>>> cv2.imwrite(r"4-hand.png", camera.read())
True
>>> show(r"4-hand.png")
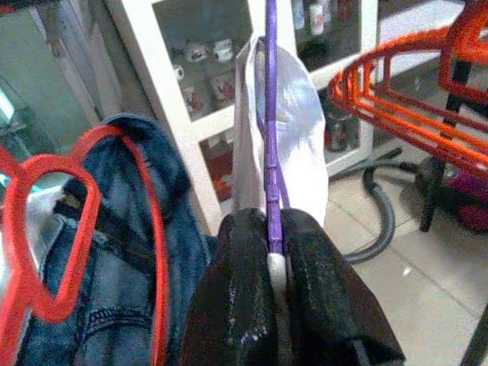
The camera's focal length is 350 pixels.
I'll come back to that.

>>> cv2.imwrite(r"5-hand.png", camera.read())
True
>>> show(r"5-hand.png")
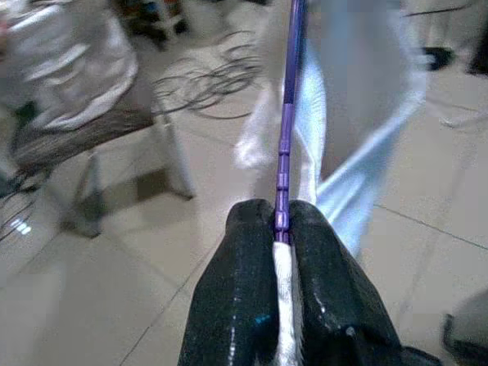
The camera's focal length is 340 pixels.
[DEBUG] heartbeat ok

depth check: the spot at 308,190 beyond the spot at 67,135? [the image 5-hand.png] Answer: no
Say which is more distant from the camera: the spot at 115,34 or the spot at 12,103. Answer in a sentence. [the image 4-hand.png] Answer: For the spot at 115,34 versus the spot at 12,103, the deeper object is the spot at 12,103.
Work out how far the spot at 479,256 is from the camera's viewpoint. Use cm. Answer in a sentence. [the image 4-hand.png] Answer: The distance from the camera to the spot at 479,256 is 89.9 cm.
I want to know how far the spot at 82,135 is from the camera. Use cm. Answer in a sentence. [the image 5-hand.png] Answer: The distance between the lens and the spot at 82,135 is 85.2 cm.
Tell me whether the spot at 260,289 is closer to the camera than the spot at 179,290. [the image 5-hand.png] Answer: yes
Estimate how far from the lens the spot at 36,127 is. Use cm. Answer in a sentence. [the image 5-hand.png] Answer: The depth at the spot at 36,127 is 85.2 cm.
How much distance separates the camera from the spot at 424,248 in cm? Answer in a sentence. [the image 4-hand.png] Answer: The picture puts the spot at 424,248 at a depth of 95.0 cm.
